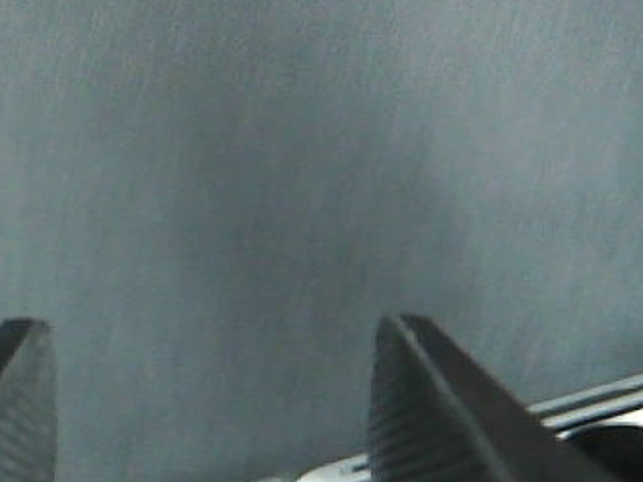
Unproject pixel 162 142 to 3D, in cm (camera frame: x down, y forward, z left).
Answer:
(-3.7, 36.0, 6.0)

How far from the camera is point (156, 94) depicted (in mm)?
360

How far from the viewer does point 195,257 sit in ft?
1.181

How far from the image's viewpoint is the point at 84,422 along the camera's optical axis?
0.354m

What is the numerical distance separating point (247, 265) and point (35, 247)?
0.262 feet

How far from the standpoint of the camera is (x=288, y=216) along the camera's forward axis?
364 mm

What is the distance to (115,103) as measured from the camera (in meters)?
0.358

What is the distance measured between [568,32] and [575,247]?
0.082 meters

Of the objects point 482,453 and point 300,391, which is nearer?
point 482,453

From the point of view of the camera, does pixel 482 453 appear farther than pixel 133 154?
No

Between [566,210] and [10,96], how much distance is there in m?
0.215

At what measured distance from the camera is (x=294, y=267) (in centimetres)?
36.4

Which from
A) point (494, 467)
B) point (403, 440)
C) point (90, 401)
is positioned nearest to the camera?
point (494, 467)

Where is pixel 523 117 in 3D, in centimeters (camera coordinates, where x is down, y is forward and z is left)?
(-4.7, 37.4, -7.6)

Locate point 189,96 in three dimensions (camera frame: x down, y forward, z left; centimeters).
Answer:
(-5.5, 36.1, 5.0)

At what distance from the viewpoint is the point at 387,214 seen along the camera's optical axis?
368 millimetres

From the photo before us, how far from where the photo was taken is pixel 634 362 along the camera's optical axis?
0.376m

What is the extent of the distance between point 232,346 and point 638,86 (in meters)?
0.183

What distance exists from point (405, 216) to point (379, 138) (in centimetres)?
3.1

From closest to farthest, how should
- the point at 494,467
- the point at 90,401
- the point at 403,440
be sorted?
the point at 494,467, the point at 403,440, the point at 90,401

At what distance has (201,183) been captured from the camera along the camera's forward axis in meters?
0.361

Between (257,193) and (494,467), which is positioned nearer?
(494,467)

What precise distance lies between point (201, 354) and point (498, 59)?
159mm
